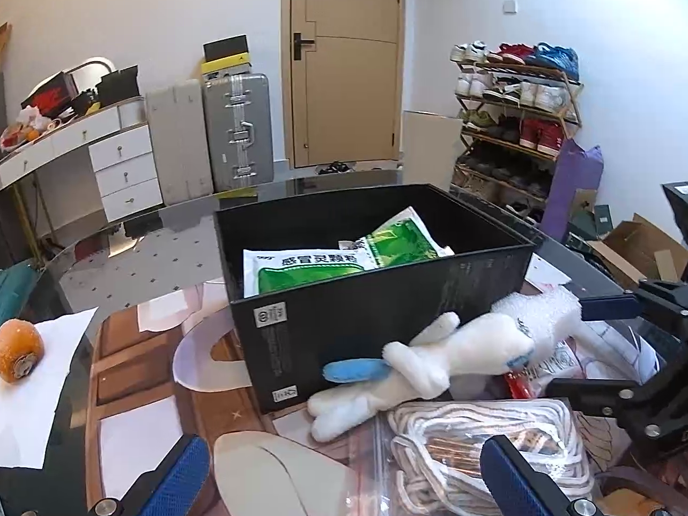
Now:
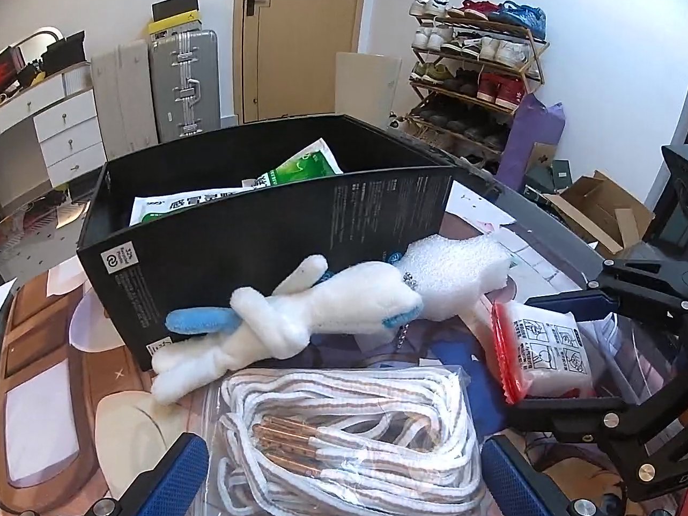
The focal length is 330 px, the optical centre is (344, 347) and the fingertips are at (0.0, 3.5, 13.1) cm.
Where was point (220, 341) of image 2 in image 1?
[370, 387]
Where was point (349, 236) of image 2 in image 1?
[454, 302]
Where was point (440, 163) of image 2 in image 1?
[523, 241]
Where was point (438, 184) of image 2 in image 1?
[520, 259]
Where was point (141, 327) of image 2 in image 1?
[274, 376]
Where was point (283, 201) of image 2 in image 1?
[413, 275]
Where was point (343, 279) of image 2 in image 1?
[473, 330]
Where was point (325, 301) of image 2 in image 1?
[461, 350]
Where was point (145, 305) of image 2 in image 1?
[282, 356]
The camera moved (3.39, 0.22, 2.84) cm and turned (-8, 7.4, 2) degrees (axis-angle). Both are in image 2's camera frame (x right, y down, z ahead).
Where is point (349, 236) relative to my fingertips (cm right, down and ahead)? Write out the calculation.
Same point in image 1: (454, 302)
Lens distortion: too large to triangulate
Depth by eye ≈ 14.7 cm
Right of the camera ≈ 0.2 cm
Down from the camera ≈ -5.2 cm
Offset = (right, down, depth) − fingertips = (0.2, -5.2, 14.7) − (0.0, 3.5, 13.1) = (0.2, -8.7, 1.6) cm
Between the fingers? no
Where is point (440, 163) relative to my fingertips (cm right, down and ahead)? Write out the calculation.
Same point in image 1: (523, 241)
Lens distortion: too large to triangulate
Depth by eye ≈ 15.2 cm
Right of the camera ≈ 5.1 cm
Down from the camera ≈ -9.9 cm
Offset = (right, down, depth) − fingertips = (5.1, -9.9, 15.2) − (0.0, 3.5, 13.1) = (5.1, -13.4, 2.1) cm
Between the fingers? no
